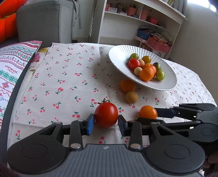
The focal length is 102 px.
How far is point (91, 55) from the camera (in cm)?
31.2
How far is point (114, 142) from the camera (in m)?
0.152
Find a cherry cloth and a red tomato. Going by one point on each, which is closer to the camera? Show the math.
Cherry cloth: at (68, 76), depth ~ 23.4 cm
Red tomato: at (106, 115), depth ~ 14.0 cm
Depths: 14.0 < 23.4
Answer: red tomato
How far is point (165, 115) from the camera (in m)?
0.166
